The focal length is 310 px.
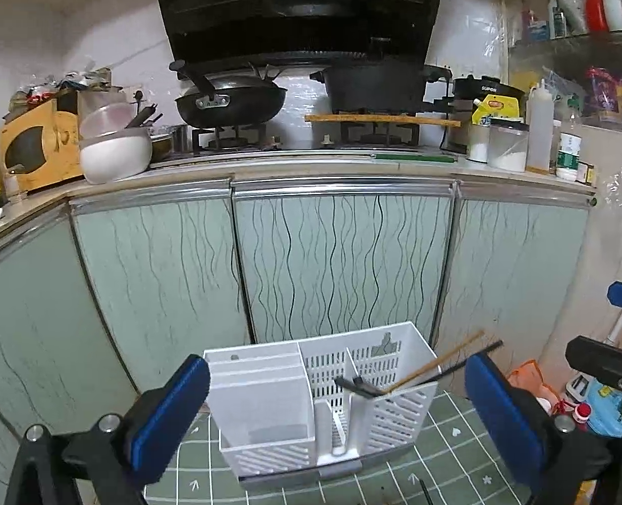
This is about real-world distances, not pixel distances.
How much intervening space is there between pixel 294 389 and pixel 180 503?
0.814 ft

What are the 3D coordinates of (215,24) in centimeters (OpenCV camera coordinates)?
(-33.0, -75.8, 78.8)

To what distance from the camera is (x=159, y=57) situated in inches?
37.26

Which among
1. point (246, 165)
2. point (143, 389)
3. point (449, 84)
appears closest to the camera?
point (246, 165)

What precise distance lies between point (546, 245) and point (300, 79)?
0.952 metres

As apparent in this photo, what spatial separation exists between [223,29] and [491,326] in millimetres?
1218

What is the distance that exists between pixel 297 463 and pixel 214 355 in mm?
160

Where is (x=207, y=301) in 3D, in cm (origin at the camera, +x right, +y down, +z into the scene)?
(-24.3, 11.0, 69.1)

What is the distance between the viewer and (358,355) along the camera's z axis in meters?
0.347

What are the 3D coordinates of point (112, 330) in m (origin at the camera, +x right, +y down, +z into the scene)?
(-0.579, 0.213, 0.742)

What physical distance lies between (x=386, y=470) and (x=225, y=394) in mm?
244

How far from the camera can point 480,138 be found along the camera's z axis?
2.134 feet

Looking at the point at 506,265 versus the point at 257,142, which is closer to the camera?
the point at 506,265

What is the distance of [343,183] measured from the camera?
580 millimetres

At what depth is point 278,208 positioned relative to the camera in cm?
60.3

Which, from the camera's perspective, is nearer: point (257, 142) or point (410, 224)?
point (410, 224)

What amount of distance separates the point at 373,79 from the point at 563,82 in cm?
69.6

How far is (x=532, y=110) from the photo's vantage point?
1.879 ft

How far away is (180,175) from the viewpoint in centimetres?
57.7

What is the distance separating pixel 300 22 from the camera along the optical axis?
0.805 metres

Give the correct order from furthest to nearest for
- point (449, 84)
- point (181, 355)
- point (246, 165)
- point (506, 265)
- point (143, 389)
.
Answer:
point (449, 84), point (143, 389), point (181, 355), point (506, 265), point (246, 165)

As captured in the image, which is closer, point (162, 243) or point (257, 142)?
point (162, 243)

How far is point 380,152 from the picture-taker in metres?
0.625
